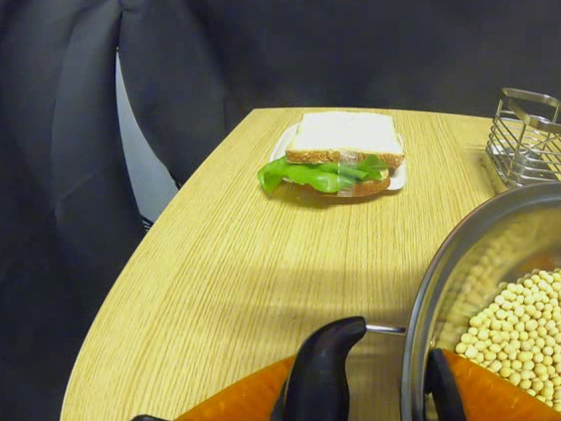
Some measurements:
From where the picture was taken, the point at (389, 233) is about 23 cm away.
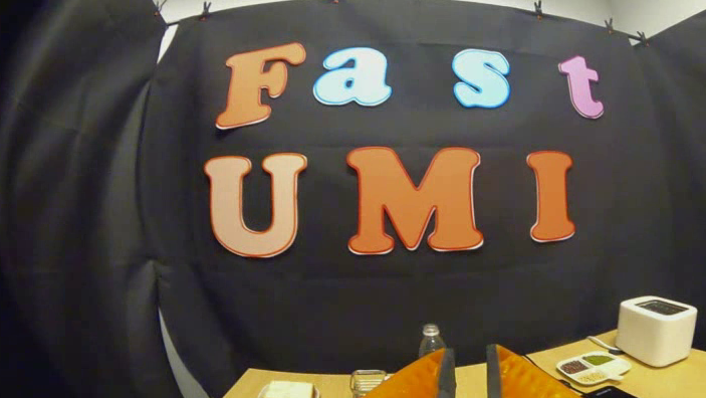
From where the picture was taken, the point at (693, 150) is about 57 cm away.
